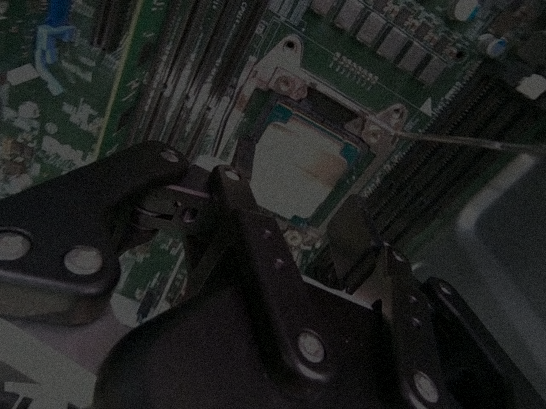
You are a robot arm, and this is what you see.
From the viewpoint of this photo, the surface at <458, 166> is 16.5 centimetres away.
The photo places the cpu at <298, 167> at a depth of 16.0 centimetres.
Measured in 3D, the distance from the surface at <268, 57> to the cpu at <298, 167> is 5.0 centimetres.
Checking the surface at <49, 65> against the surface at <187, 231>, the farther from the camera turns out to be the surface at <49, 65>.
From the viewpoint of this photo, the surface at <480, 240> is 16.6 centimetres away.
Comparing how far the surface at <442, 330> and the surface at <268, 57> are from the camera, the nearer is the surface at <442, 330>.
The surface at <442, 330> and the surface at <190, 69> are 13.6 centimetres apart.
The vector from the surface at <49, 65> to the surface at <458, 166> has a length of 19.4 centimetres.
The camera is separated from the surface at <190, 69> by 14.3 centimetres.
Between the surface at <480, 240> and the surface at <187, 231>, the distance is 14.3 centimetres.
